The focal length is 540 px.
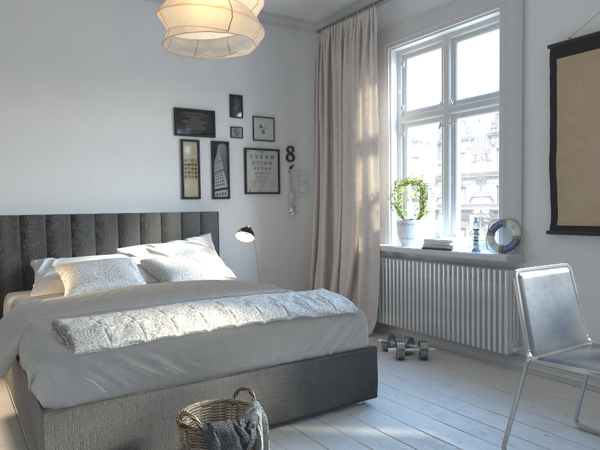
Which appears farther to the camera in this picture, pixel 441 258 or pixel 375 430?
pixel 441 258

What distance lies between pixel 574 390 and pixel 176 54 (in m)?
2.80

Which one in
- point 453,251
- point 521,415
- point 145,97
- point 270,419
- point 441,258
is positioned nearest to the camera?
point 270,419

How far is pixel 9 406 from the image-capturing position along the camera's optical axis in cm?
298

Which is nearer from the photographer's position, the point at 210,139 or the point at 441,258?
the point at 441,258

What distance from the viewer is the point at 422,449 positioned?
7.75 ft

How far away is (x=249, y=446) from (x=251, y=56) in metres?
3.81

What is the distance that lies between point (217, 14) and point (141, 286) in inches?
80.6

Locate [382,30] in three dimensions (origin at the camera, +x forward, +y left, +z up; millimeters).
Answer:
(4521, -686, 1609)

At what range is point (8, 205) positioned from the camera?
12.8ft

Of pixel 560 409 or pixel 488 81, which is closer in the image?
pixel 560 409

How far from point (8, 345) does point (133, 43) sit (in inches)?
105

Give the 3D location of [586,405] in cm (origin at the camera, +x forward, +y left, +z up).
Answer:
(286, -152, -96)

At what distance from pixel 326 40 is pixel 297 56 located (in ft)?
1.43

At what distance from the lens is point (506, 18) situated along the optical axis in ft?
11.6

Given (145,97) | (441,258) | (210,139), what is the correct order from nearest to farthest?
(441,258) < (145,97) < (210,139)

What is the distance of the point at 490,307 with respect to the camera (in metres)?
3.56

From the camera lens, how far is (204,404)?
2179mm

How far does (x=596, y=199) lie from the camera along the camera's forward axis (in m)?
3.07

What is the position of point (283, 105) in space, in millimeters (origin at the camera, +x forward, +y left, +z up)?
(5119, 158, 1120)

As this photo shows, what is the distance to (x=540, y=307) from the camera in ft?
7.60

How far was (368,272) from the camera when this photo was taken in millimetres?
4460

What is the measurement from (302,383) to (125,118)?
2.72 metres
